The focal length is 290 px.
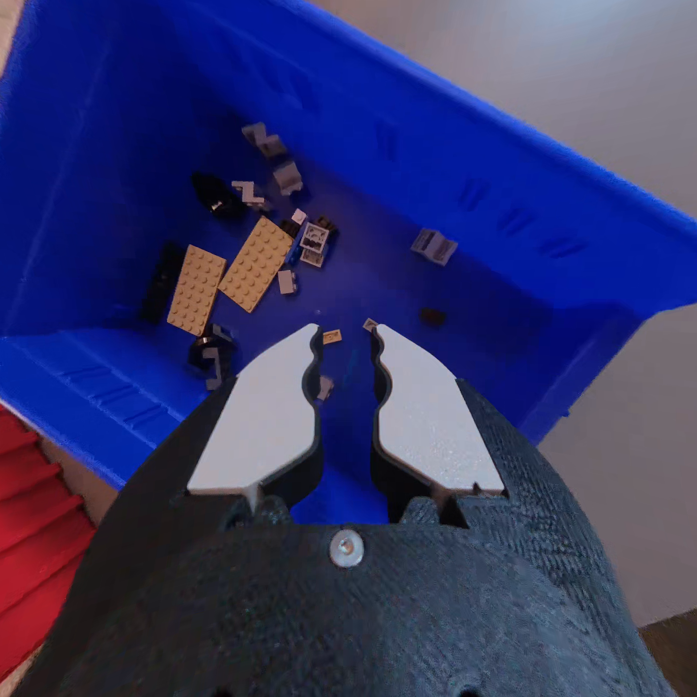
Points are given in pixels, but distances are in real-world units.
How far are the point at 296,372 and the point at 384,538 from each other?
5.7 centimetres

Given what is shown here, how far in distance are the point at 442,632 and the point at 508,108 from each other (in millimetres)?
250

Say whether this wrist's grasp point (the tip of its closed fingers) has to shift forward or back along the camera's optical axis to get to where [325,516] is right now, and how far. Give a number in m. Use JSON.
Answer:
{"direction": "forward", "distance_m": 0.039}

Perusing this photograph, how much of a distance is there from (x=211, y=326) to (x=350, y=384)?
0.375ft

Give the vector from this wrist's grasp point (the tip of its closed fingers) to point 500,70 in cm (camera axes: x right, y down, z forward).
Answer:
(9.4, -16.2, 3.5)

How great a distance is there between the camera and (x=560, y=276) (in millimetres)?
152

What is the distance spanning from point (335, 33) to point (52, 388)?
21.4 centimetres

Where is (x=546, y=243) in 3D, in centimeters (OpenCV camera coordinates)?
(9.1, -4.8, 13.5)

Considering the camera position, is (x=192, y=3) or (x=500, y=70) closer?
(x=192, y=3)

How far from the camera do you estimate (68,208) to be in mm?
162

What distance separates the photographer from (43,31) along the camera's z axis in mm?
121

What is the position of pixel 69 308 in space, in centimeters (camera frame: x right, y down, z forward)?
(-18.4, -2.7, 19.3)

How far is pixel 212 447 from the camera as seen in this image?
0.235 feet

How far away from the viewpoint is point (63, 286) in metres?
0.182

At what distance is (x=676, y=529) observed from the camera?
196 mm

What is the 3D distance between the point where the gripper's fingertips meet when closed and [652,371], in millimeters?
201

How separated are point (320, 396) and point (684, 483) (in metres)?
0.248

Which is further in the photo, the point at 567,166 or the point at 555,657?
the point at 567,166

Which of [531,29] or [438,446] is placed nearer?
[438,446]

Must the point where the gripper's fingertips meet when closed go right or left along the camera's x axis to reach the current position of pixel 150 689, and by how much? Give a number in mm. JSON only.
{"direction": "left", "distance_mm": 24}

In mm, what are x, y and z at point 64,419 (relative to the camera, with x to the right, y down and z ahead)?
(-146, 37, 150)

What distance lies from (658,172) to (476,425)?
21.5 cm

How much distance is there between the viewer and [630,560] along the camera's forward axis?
0.670 feet

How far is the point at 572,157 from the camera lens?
0.093 m

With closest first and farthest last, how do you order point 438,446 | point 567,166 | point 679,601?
point 438,446 → point 567,166 → point 679,601

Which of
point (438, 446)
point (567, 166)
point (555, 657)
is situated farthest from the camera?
point (567, 166)

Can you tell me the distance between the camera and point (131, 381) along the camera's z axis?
193 millimetres
